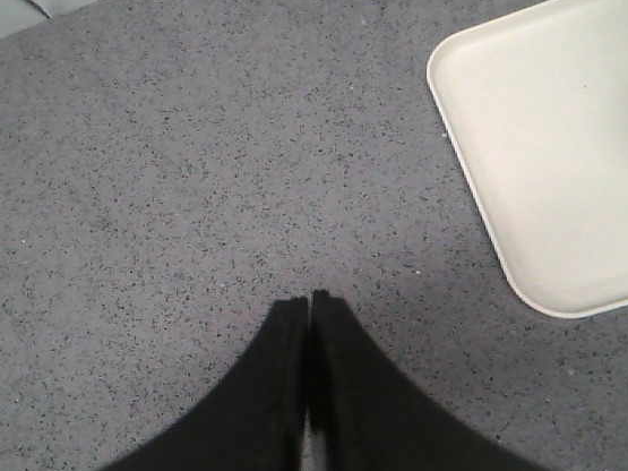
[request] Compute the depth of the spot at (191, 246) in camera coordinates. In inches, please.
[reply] 16.5
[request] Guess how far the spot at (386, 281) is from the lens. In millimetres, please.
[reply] 377
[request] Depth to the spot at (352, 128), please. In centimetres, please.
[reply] 42.1
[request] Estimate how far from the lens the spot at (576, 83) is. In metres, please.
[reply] 0.388
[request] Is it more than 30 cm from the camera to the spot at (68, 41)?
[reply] Yes.
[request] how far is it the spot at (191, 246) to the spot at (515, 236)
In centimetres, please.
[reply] 23.0
